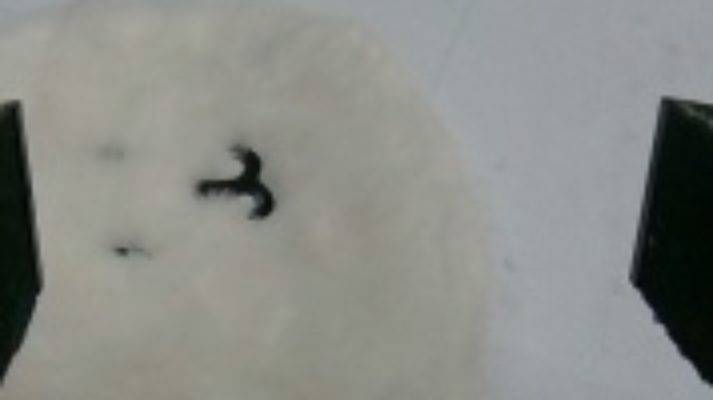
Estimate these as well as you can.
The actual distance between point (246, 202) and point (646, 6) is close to 5.8 inches.
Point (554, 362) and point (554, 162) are 2.4 inches apart.
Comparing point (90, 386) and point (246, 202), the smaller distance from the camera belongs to point (90, 386).
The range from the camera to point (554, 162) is 9.0 inches.
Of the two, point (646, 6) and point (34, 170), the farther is point (646, 6).
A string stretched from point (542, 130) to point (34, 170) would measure 5.2 inches.
